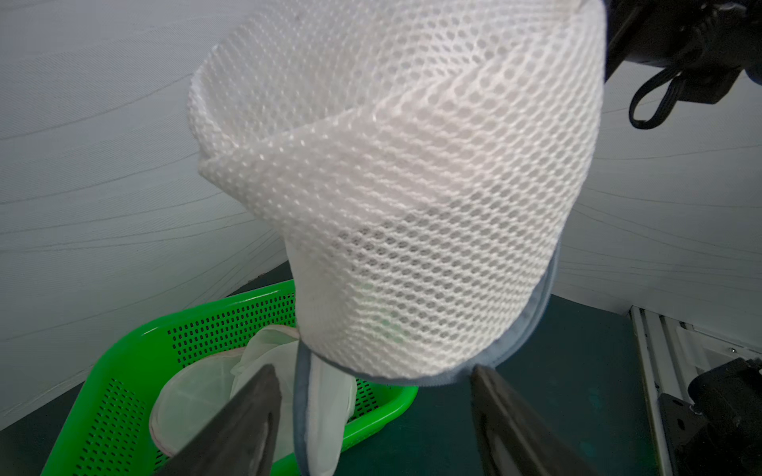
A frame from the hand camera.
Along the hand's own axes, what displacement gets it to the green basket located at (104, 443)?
Left: 293 mm, down: 235 mm and forward: 97 mm.
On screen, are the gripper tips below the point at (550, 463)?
No.
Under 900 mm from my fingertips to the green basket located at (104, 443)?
Yes.
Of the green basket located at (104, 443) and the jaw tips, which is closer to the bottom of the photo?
The green basket located at (104, 443).
